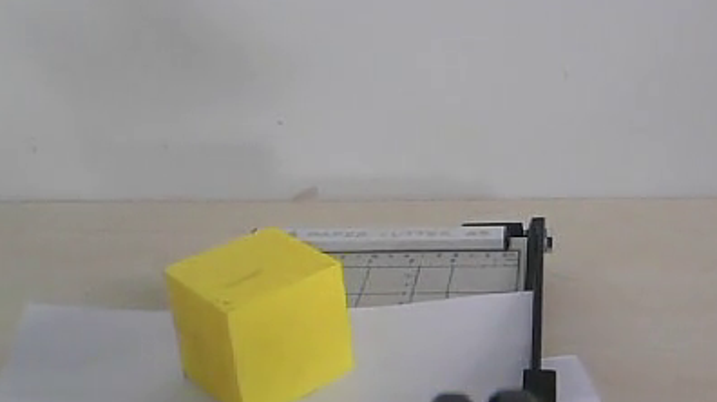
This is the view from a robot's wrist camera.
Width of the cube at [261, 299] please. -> 8.9 cm.
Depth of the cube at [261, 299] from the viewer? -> 39.5 cm.
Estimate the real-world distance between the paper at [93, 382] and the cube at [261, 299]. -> 11.7 cm.
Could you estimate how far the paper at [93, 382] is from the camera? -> 44.6 cm.
